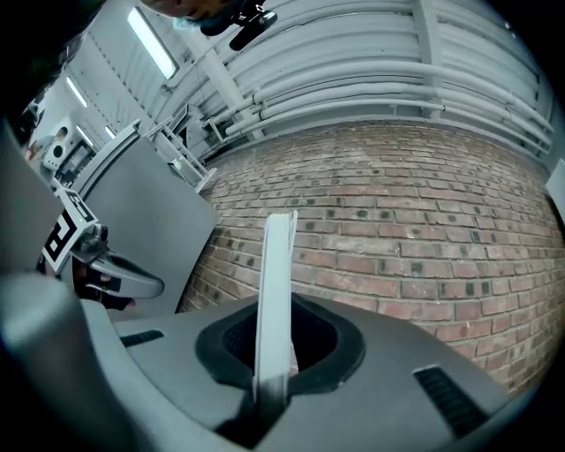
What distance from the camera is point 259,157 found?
3.450 ft

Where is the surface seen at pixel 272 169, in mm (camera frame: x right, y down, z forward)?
(-86, -376, 849)

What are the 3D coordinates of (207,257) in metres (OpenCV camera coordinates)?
(-0.394, 0.163, 0.616)

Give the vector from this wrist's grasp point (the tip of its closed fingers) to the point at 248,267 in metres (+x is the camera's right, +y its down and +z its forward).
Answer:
(-0.135, 0.112, 0.387)

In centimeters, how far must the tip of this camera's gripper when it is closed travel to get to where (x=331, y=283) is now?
31.1

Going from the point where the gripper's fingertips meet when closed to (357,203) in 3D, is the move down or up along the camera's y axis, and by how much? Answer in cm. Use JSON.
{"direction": "up", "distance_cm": 13.6}

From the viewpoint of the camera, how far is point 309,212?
531 mm

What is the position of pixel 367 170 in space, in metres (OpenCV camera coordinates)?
(0.382, -0.253, 0.537)

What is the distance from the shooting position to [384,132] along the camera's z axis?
26.23 inches

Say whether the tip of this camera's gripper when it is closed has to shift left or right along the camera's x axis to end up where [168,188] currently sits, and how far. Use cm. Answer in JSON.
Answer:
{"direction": "left", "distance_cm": 43.3}

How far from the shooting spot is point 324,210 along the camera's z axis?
509mm

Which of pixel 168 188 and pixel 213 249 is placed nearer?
pixel 168 188

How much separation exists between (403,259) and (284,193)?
55.4 cm

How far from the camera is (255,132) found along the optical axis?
144.1 centimetres

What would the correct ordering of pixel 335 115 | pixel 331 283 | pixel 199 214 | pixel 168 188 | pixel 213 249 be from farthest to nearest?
pixel 335 115
pixel 213 249
pixel 199 214
pixel 168 188
pixel 331 283

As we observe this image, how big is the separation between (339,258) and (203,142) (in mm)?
2100

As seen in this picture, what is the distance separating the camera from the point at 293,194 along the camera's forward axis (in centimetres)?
62.7

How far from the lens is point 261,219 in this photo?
0.612 meters

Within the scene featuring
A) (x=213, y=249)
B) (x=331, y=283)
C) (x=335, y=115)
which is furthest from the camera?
(x=335, y=115)

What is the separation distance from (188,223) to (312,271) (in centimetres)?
52.2

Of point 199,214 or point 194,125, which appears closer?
point 199,214

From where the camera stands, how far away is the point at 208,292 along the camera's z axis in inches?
19.55

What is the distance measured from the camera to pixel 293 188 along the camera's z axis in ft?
2.138

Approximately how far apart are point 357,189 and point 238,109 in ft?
4.338

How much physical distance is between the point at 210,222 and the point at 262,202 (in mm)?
277

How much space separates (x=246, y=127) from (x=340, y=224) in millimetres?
1356
